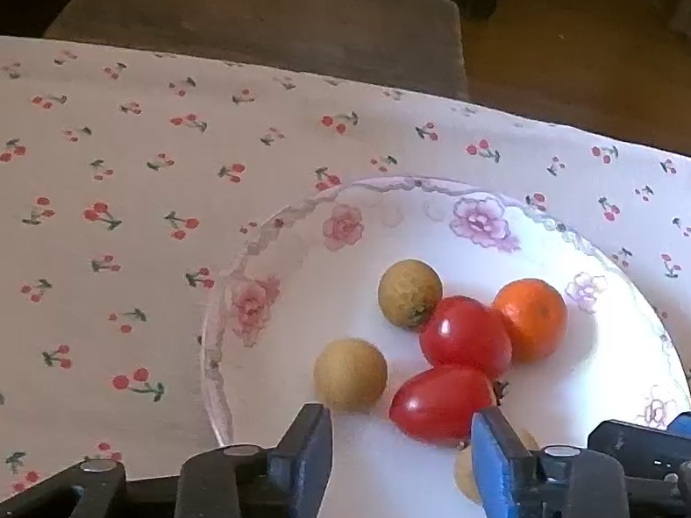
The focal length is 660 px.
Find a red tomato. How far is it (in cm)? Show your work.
Location: (463, 333)
Opposite edges: (425, 326), (510, 344)
Apparent size = √((510 − 425)² + (344 − 326)²) = 87 px
Real size ≈ 3.3 cm
Depth = focal length × real size / apparent size = 660 × 3.3 / 87 = 25.0 cm
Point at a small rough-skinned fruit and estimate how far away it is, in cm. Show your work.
Location: (352, 368)
Opposite edges: (313, 375), (387, 375)
Apparent size = 387 − 313 = 74 px
Real size ≈ 2.6 cm
Depth = focal length × real size / apparent size = 660 × 2.6 / 74 = 23.2 cm
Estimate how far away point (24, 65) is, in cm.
31.5
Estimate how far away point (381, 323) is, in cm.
26.1
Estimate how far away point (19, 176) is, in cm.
26.6
